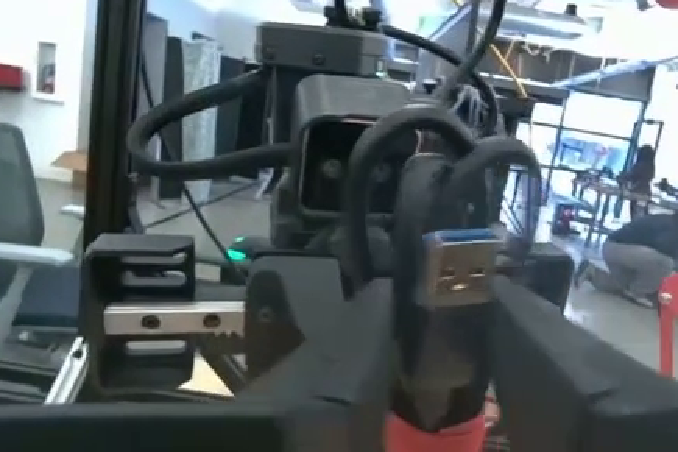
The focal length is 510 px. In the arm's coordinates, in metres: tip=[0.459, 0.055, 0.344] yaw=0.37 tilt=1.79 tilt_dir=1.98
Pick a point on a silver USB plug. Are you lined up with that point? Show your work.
Silver USB plug: at (462, 275)
Spot straight below the gripper: (430, 355)
Error right in the picture ≈ 0.002 m
Error up in the picture ≈ -0.007 m, ignoring height (the point only appears above the landing spot because of the viewpoint)
Picture right, in the arm's axes = (cos(yaw), sin(yaw)) = (cos(0.37), sin(0.37)) = (0.932, 0.362)
Picture up, in the arm's axes = (-sin(yaw), cos(yaw)) = (-0.362, 0.932)
Move = error right * picture right + error up * picture up = 0.002 * (0.932, 0.362) + (-0.007) * (-0.362, 0.932) = (0.004, -0.006) m
Target = tip + move = (0.459, 0.055) + (0.004, -0.006) = (0.463, 0.049) m
Length of the move = sqrt(0.004^2 + (-0.006)^2) = 0.007 m
Lined up (within 0.02 m)? 0.007 < 0.02, so yes
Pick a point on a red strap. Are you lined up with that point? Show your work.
Red strap: at (435, 443)
Spot straight below the gripper: (430, 355)
Error right in the picture ≈ 0.006 m
Error up in the picture ≈ 0.005 m, ignoring height (the point only appears below the landing spot because of the viewpoint)
Picture right, in the arm's axes = (cos(yaw), sin(yaw)) = (cos(0.37), sin(0.37)) = (0.932, 0.362)
Picture up, in the arm's axes = (-sin(yaw), cos(yaw)) = (-0.362, 0.932)
Move = error right * picture right + error up * picture up = 0.006 * (0.932, 0.362) + 0.005 * (-0.362, 0.932) = (0.004, 0.007) m
Target = tip + move = (0.459, 0.055) + (0.004, 0.007) = (0.463, 0.062) m
Length of the move = sqrt(0.004^2 + 0.007^2) = 0.008 m
Lined up (within 0.02 m)? 0.008 < 0.02, so yes
